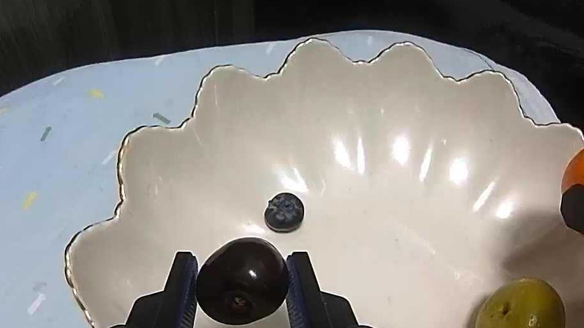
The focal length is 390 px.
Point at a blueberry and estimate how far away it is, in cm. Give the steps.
Location: (284, 210)
Edges: (264, 212), (304, 212)
Span in the image = 304 - 264 = 40 px
Actual span ≈ 2.2 cm
Distance = focal length × actual span / span in the image = 390 × 2.2 / 40 = 21.5 cm
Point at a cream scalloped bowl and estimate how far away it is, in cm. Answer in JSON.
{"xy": [373, 114], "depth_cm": 23.1}
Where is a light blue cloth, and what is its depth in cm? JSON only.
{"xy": [4, 215], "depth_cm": 23.0}
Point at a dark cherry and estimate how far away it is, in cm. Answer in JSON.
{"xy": [243, 282], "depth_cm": 10.4}
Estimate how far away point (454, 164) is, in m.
0.22
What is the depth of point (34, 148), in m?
0.27
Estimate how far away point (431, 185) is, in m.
0.22
